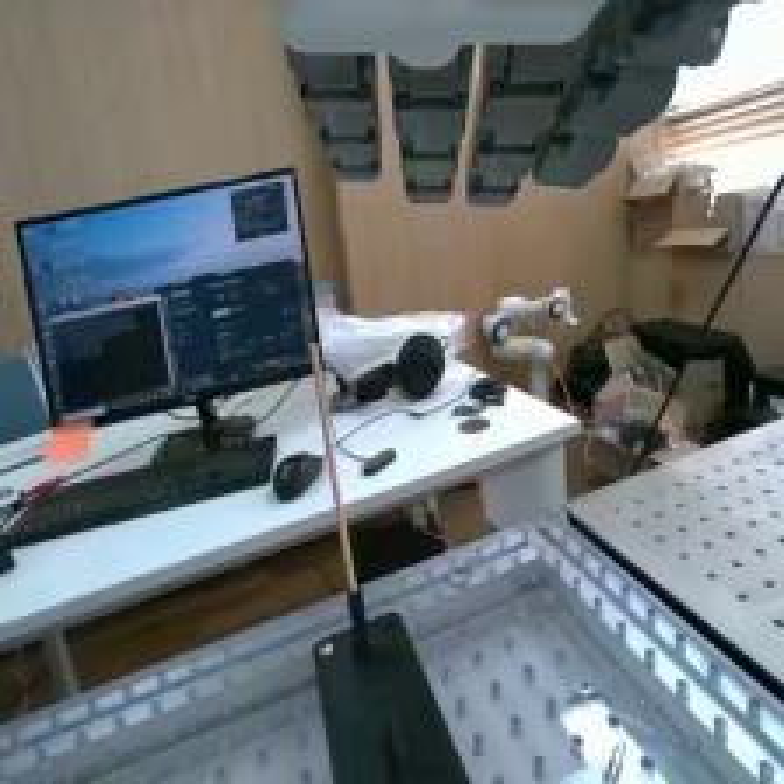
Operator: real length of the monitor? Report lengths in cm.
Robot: It's 54.9cm long.
